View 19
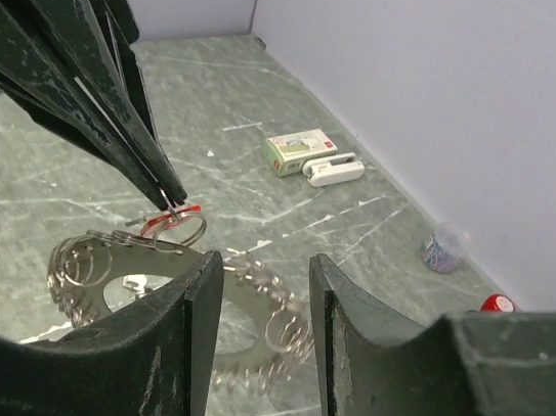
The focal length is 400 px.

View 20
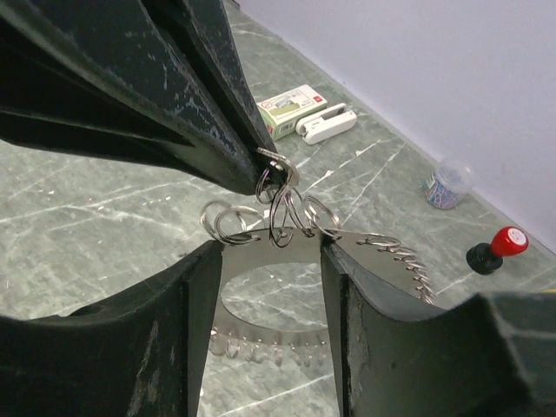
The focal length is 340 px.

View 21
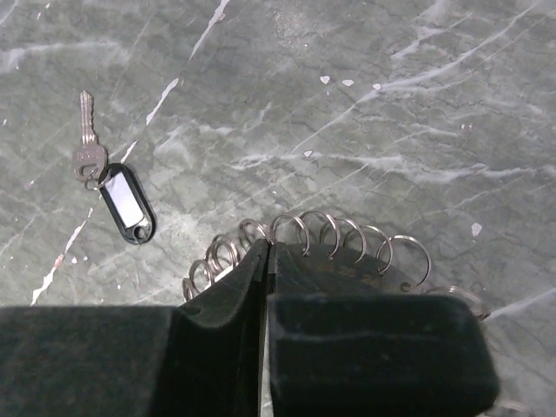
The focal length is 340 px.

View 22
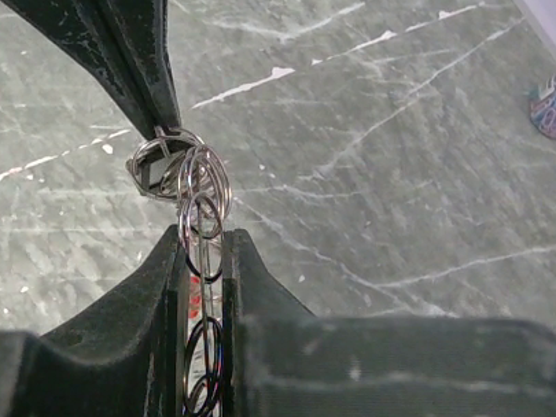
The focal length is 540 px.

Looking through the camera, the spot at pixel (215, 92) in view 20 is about 0.086 m away.
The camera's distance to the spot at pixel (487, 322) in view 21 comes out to 0.138 m.
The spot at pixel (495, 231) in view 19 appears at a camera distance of 0.608 m.
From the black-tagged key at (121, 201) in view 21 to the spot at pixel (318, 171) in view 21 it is 0.111 m.
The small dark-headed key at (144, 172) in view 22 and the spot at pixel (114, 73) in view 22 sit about 0.033 m from each other.
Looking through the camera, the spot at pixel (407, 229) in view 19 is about 0.637 m away.
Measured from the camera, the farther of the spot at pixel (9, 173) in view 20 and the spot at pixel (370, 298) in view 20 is the spot at pixel (9, 173) in view 20.
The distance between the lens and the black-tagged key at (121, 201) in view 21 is 0.189 m.
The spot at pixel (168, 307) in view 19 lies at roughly 0.090 m from the camera.
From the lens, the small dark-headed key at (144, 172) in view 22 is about 0.161 m away.
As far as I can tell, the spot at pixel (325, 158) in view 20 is 0.540 m from the camera.
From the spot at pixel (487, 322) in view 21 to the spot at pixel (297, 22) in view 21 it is 0.158 m.
